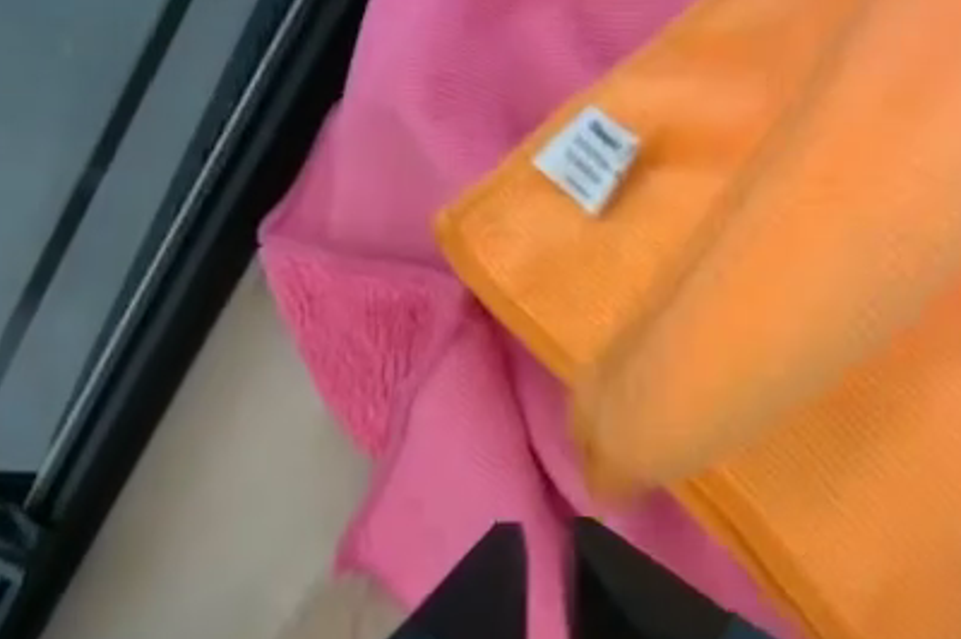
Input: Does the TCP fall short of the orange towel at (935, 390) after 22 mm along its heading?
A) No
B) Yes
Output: B
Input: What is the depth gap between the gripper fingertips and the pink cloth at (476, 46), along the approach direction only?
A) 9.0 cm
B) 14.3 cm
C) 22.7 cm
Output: B
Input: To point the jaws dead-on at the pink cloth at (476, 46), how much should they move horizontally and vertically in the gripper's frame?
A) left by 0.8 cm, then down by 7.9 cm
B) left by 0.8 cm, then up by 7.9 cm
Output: B
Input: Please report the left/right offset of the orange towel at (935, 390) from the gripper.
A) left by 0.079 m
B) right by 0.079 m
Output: B
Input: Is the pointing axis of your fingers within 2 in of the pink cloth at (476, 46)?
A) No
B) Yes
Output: A
